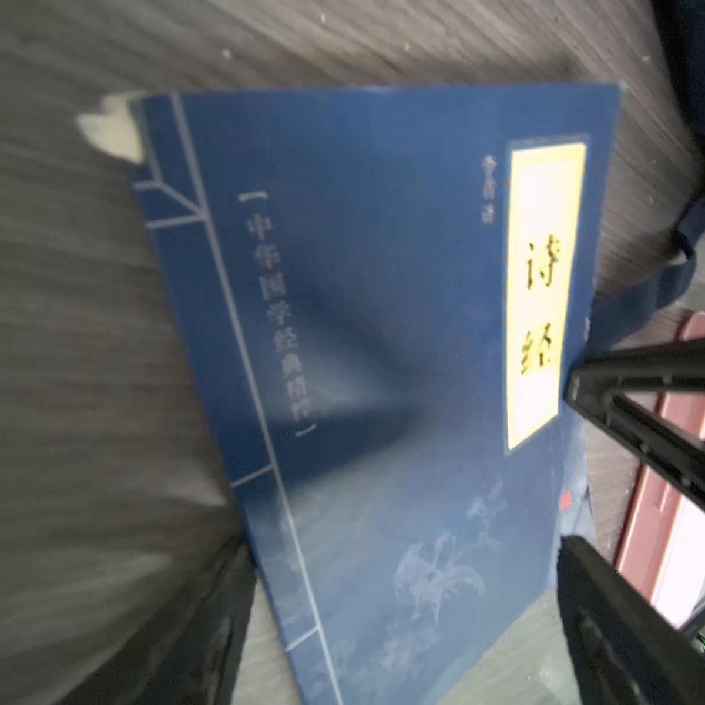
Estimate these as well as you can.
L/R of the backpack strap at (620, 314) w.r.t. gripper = right
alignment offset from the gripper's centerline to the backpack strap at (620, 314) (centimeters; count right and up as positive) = 9.7, 2.1
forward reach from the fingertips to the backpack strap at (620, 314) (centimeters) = 9.4
